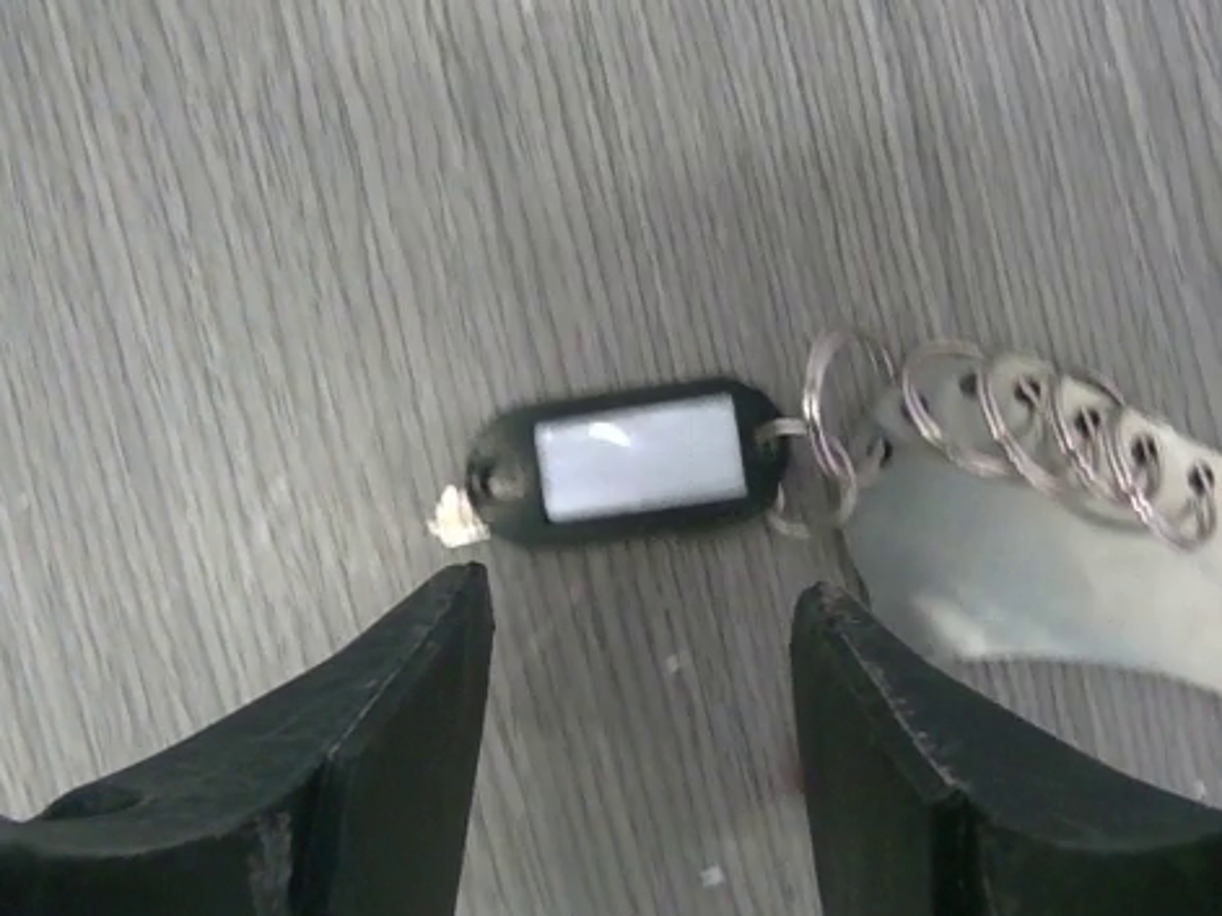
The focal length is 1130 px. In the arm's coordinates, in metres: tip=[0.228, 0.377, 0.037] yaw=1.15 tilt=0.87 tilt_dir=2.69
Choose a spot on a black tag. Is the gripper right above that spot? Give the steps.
Black tag: pixel (636, 458)
Where the gripper would land: (631, 586)
Error right in the image: about 0.001 m
Error up in the image: about 0.020 m
Image right, in the arm's axes = (cos(yaw), sin(yaw)) = (cos(1.15), sin(1.15)) = (0.408, 0.913)
Image up, in the arm's axes = (-sin(yaw), cos(yaw)) = (-0.913, 0.408)
Move = error right * image right + error up * image up = 0.001 * (0.408, 0.913) + 0.020 * (-0.913, 0.408) = (-0.018, 0.009) m
Target = tip + move = (0.228, 0.377) + (-0.018, 0.009) = (0.210, 0.386) m
Distance to move = sqrt((-0.018)^2 + 0.009^2) = 0.02012 m
Lined up (within 0.02 m)? 0.02012 >= 0.02, so no
